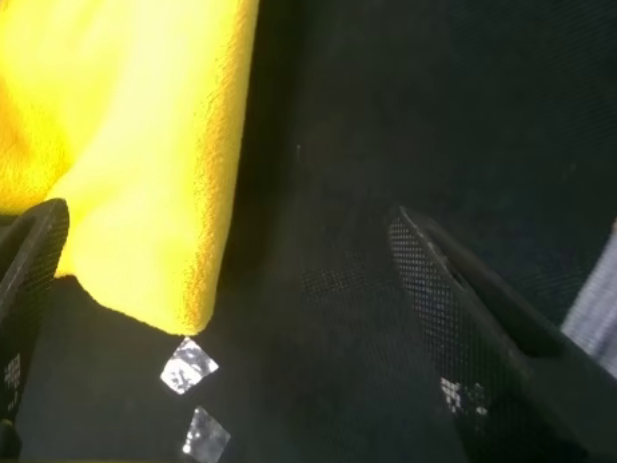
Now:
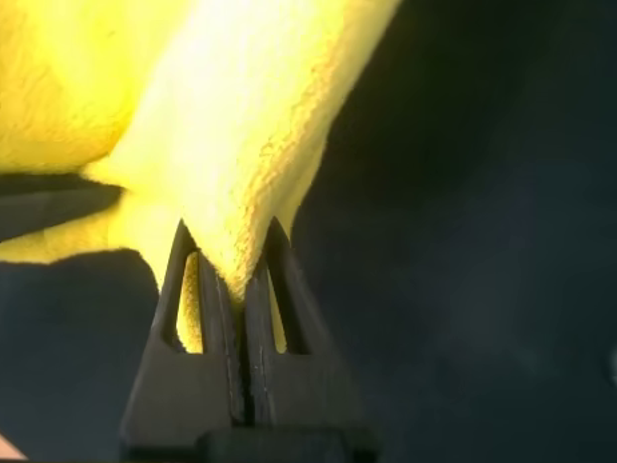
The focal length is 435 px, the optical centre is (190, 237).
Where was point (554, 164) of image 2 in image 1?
[455, 219]
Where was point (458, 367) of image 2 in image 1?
[387, 423]
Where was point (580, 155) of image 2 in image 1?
[476, 210]
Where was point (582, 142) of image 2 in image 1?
[477, 197]
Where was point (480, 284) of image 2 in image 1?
[399, 338]
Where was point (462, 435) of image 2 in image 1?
out of view
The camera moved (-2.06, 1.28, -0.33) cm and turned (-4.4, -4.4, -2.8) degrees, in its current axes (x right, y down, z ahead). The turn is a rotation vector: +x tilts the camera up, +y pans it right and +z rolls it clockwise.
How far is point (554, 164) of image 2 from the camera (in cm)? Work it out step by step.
Match in image 1: (455, 219)
Lens distortion: small
Without the rotation = (455, 219) rotated by (4.4, 4.4, 2.8) degrees = (506, 198)
Parallax in x = 506 − 554 = -48 px
Pixels from centre = 506 − 190 = 316 px
Depth = (focal length × move right − pixels from centre × move ahead) ÷ parallax = (435 × (-2.06) − 316 × (-0.33)) ÷ (-48) = (-896.1 − (-104.28)) ÷ (-48) = -791.82 ÷ (-48) = 16.5 cm
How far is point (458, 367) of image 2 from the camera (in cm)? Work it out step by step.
Match in image 1: (387, 423)
Lens distortion: small
Without the rotation = (387, 423) rotated by (4.4, 4.4, 2.8) degrees = (413, 401)
Parallax in x = 413 − 458 = -45 px
Pixels from centre = 413 − 190 = 223 px
Depth = (focal length × move right − pixels from centre × move ahead) ÷ parallax = (435 × (-2.06) − 223 × (-0.33)) ÷ (-45) = (-896.1 − (-73.59)) ÷ (-45) = -822.51 ÷ (-45) = 18.3 cm
